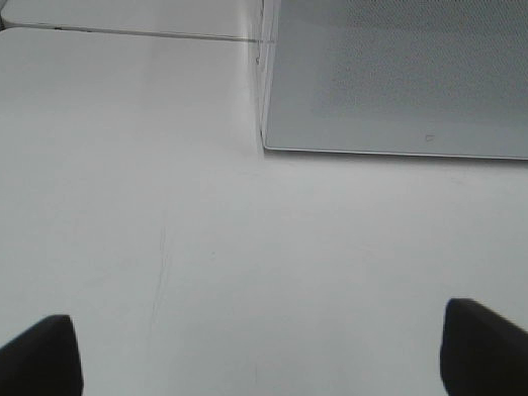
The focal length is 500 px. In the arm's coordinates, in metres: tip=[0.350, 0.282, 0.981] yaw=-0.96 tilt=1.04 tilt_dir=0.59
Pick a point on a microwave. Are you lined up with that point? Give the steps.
Microwave: pixel (428, 82)
Spot straight below the gripper: below the image
Offset right in the image ≈ 0.163 m
Offset up in the image ≈ 0.339 m
Image right, in the arm's axes = (cos(yaw), sin(yaw)) = (cos(-0.96), sin(-0.96)) = (0.574, -0.819)
Image up, in the arm's axes = (-sin(yaw), cos(yaw)) = (0.819, 0.574)
Move = offset right × image right + offset up × image up = 0.163 × (0.574, -0.819) + 0.339 × (0.819, 0.574) = (0.371, 0.061) m
New position = tip + move = (0.350, 0.282) + (0.371, 0.061) = (0.721, 0.343) m
Length of the move = √(0.371² + 0.061²) = 0.376 m
Lined up (within 0.02 m)? 0.376 ≥ 0.02, so no
